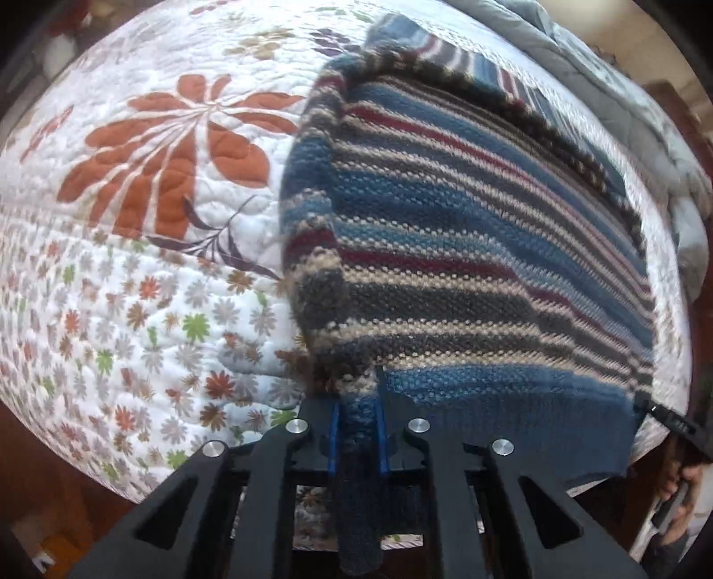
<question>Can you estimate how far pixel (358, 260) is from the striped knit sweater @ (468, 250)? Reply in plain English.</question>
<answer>2.7 inches or so.</answer>
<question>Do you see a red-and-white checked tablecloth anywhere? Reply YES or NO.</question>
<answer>NO.</answer>
